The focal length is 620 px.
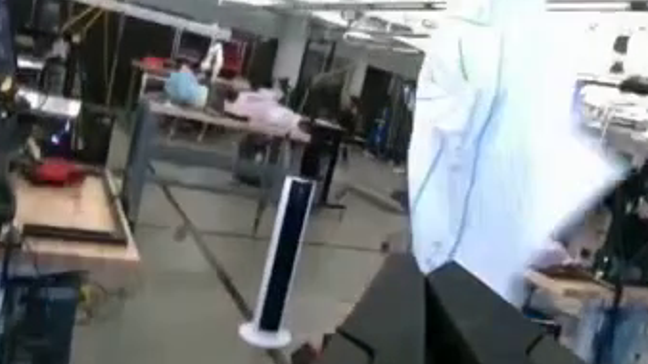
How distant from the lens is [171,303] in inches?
141.33

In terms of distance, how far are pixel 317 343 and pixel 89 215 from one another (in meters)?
1.059

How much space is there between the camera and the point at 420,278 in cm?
9.4

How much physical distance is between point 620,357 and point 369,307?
12.834ft

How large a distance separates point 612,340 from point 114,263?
9.372ft

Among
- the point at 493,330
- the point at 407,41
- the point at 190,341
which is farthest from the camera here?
the point at 407,41

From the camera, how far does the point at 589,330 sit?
10.180 feet

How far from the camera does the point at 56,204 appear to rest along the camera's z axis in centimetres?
214.2

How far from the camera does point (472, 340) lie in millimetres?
74

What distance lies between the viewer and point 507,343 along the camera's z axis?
72 millimetres

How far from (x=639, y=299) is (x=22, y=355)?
9.172ft

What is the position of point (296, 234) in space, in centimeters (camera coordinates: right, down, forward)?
(-14.1, 28.5, 337.1)

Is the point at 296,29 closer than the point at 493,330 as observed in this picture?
No

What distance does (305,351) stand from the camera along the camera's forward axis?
8.365ft

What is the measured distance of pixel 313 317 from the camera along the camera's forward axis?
12.257 feet

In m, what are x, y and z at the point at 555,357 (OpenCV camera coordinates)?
(0.026, 0.020, 0.068)

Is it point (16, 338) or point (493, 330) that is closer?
point (493, 330)
